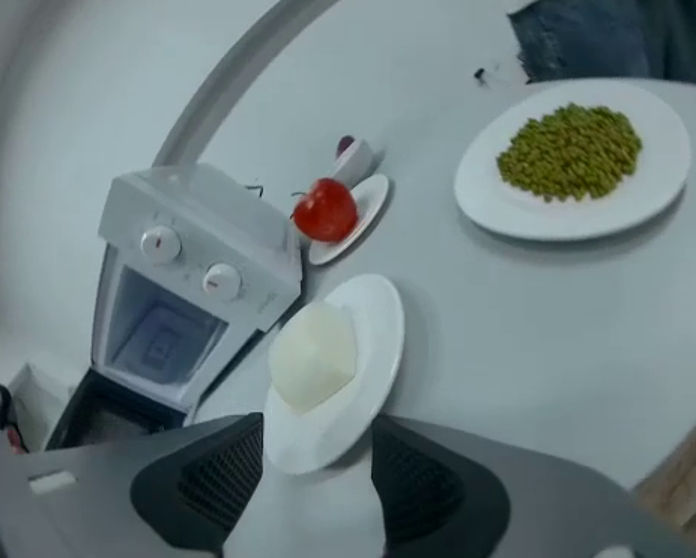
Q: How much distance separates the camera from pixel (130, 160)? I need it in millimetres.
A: 802 millimetres
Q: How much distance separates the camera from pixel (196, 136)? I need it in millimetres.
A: 973 millimetres
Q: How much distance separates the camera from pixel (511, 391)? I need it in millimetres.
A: 82 millimetres
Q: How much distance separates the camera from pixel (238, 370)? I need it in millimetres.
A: 319 millimetres
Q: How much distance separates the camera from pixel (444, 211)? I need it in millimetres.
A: 184 millimetres
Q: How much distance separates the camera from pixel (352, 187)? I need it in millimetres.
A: 376 millimetres
